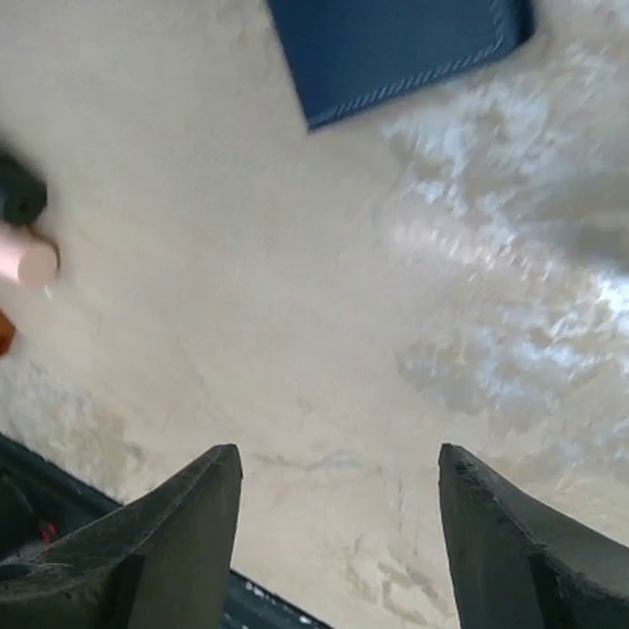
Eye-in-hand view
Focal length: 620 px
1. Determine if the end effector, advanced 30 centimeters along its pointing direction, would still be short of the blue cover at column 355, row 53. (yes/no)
no
